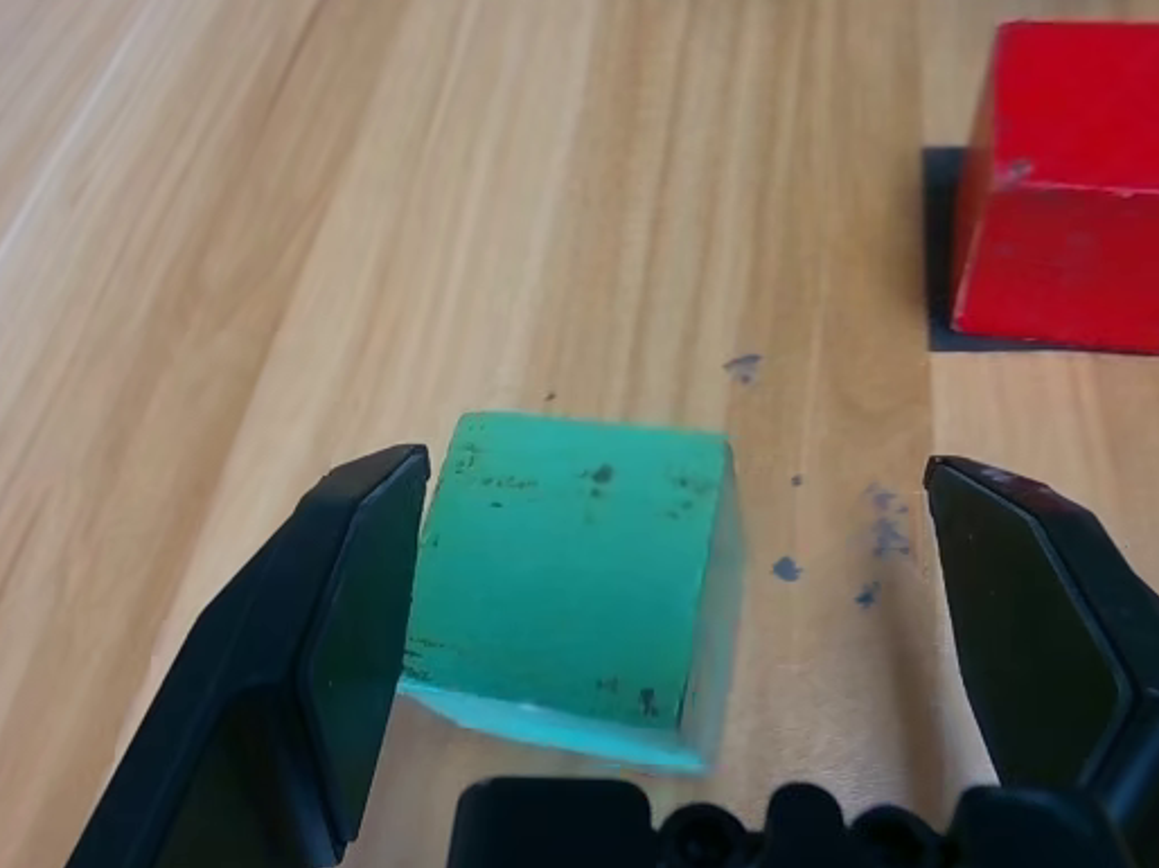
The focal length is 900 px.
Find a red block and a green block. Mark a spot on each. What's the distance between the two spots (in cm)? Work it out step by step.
Red block: pixel (1119, 167), depth ≈ 14.1 cm
Green block: pixel (578, 576), depth ≈ 11.9 cm
Offset in the image plane ≈ 10.5 cm
Depth offset = 14.1 − 11.9 = 2.2 cm
Distance = √(offset in the image plane² + depth offset²) = √(10.5² + 2.2²) = 10.7 cm
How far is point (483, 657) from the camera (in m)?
0.115
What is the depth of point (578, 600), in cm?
11.7
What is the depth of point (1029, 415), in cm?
16.7
